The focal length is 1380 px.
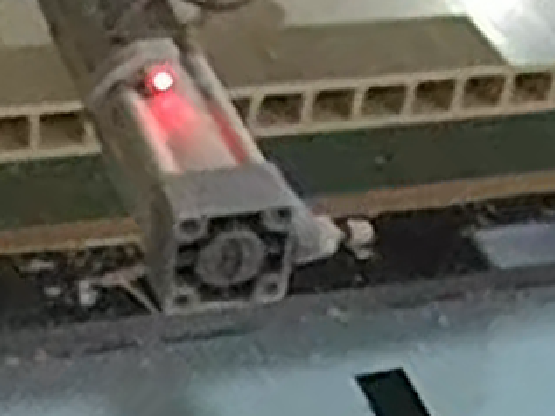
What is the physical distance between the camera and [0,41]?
3.024 feet

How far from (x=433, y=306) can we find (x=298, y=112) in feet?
0.538

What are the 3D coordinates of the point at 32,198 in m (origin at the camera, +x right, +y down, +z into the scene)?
(-0.153, -0.006, 0.856)

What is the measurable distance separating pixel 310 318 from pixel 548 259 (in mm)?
182

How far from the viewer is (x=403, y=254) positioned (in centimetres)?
88.0

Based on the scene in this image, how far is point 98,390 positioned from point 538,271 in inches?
12.14

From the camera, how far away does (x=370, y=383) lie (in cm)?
81.1

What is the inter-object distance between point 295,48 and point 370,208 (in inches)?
6.10

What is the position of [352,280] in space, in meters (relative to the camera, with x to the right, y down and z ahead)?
(0.045, 0.044, 0.851)

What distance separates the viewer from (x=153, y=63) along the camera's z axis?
0.581m

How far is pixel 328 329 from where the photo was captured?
83.1 centimetres

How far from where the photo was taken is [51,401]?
765 millimetres

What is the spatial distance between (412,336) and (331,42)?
257 mm

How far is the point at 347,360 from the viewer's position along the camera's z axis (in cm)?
82.1

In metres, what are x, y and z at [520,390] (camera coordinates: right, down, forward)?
(0.140, 0.106, 0.823)

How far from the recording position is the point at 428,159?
1054 mm

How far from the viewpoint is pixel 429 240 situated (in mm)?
897

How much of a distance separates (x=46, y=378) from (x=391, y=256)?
0.768 ft
